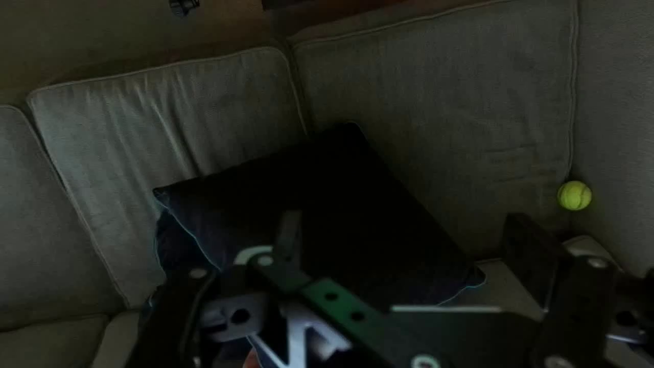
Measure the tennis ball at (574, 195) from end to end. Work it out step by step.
Physical size ~ 6.5 cm
Opposite edges: (574, 180), (574, 211)
Size in the image = 211 - 180 = 31 px
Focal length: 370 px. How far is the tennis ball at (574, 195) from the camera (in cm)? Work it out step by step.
Distance from the camera = focal length * physical size / size in the image = 370 * 6.5 / 31 = 77.6 cm
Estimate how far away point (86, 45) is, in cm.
107.1
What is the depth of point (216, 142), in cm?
82.4
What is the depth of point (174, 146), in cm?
82.5
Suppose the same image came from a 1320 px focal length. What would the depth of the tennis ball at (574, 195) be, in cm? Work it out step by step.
Distance from the camera = focal length * physical size / size in the image = 1320 * 6.5 / 31 = 276.8 cm
